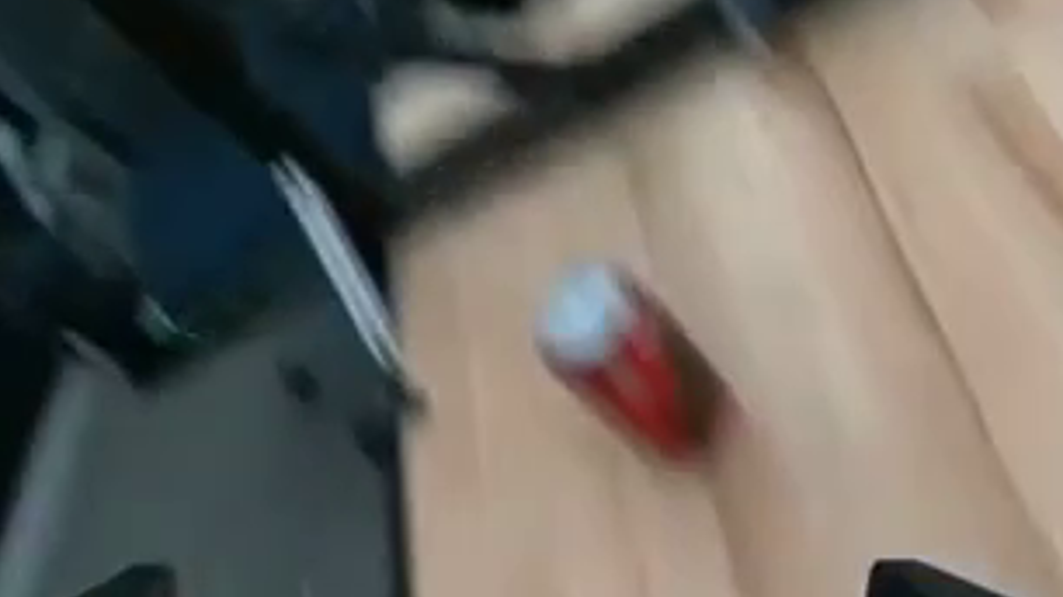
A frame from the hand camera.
Side to side, the width of the red cola can is about 6 cm.
